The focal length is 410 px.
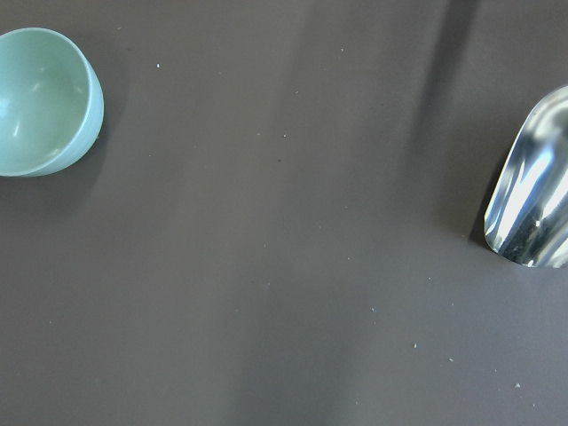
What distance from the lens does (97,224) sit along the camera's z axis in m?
0.38

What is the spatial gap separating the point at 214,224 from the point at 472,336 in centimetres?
23.4

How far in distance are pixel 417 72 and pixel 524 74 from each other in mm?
89

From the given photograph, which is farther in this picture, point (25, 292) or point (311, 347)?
point (25, 292)

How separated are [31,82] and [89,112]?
111mm

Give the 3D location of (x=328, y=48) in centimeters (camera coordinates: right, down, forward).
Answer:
(4.0, -15.1, 37.9)

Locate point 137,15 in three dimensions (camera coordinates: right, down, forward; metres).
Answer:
(-0.149, -0.198, 0.413)

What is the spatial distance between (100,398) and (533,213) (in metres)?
0.39

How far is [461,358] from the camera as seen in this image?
0.33 m

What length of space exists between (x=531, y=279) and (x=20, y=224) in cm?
45.8

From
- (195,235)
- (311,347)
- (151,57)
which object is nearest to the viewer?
(311,347)

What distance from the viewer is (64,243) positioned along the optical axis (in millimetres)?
386

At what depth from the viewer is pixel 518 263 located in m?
0.32

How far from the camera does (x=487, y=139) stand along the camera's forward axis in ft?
1.14

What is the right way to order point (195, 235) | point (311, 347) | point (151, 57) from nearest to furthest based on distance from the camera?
point (311, 347) < point (195, 235) < point (151, 57)

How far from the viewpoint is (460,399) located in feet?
1.05

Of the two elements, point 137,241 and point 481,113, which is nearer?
point 481,113

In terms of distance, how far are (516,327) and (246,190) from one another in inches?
9.75

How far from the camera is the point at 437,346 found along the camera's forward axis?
0.33m

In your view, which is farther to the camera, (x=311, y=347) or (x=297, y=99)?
(x=297, y=99)

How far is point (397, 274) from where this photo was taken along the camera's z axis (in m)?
0.34

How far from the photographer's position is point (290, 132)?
1.219 ft

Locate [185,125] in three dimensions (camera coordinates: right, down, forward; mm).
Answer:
(-94, -81, 387)
